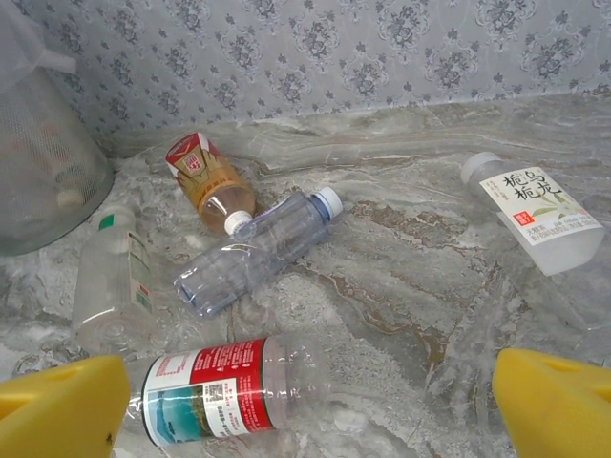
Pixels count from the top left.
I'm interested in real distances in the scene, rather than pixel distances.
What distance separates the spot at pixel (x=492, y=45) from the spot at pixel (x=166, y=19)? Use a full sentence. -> The distance separating the spot at pixel (x=492, y=45) and the spot at pixel (x=166, y=19) is roughly 44.8 cm.
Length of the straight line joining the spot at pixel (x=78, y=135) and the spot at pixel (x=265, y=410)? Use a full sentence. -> The spot at pixel (x=78, y=135) and the spot at pixel (x=265, y=410) sit about 49.0 cm from each other.
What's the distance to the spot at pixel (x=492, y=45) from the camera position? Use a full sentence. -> The camera is separated from the spot at pixel (x=492, y=45) by 46.0 cm.
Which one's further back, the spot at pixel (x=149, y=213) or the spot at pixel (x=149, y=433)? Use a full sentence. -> Of the spot at pixel (x=149, y=213) and the spot at pixel (x=149, y=433), the camera is farther from the spot at pixel (x=149, y=213).
